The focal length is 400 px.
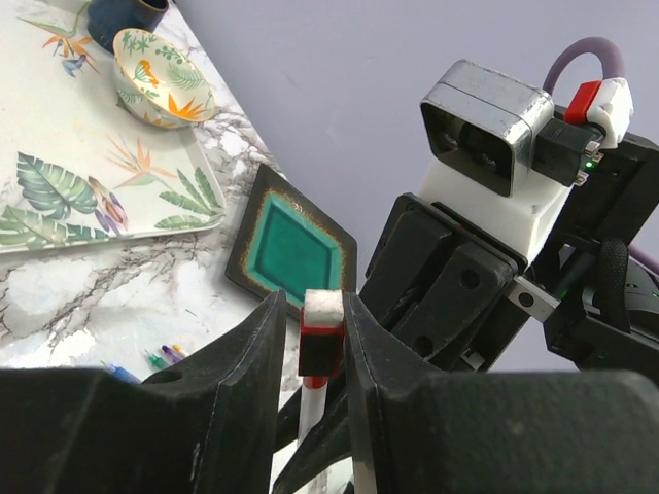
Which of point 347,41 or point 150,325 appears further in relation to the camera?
point 347,41

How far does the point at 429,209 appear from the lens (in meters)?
0.173

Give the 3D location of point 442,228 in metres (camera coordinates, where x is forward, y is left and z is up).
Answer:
(0.164, -0.045, 0.009)

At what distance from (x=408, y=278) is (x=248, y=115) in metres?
0.596

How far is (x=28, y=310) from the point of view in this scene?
297 millimetres

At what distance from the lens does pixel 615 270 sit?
213mm

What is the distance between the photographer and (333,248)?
2.034ft

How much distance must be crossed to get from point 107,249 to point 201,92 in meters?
0.239

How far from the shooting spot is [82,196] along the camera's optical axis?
36.3 centimetres

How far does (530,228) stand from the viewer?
0.159 metres

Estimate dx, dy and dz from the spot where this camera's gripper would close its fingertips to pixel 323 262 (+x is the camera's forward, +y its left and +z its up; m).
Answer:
(0.440, 0.006, 0.003)

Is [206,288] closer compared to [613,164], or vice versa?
[613,164]

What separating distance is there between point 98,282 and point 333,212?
39.9cm

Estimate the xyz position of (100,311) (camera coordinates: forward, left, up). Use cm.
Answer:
(33.5, 19.4, -5.0)

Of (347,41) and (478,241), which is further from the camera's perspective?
(347,41)

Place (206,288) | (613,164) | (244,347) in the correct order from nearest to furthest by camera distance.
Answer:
(244,347) < (613,164) < (206,288)

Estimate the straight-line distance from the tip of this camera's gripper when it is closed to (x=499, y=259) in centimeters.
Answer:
7.3

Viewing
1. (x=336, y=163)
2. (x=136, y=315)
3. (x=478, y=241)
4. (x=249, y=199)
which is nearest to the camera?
(x=478, y=241)

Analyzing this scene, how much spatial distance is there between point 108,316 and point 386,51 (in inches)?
19.01

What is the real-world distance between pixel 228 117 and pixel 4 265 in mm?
377

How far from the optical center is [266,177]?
0.559 metres

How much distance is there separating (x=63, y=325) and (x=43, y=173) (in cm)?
13.6

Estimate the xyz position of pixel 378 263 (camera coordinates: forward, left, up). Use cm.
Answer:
(17.6, -2.0, -0.5)

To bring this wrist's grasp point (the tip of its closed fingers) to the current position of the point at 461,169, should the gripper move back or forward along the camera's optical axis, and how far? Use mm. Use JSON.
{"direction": "forward", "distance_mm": 19}

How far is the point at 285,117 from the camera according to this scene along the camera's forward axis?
0.659 meters

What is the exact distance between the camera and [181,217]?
44.1 cm

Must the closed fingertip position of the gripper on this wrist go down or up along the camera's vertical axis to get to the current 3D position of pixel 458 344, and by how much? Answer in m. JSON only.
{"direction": "down", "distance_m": 0.020}
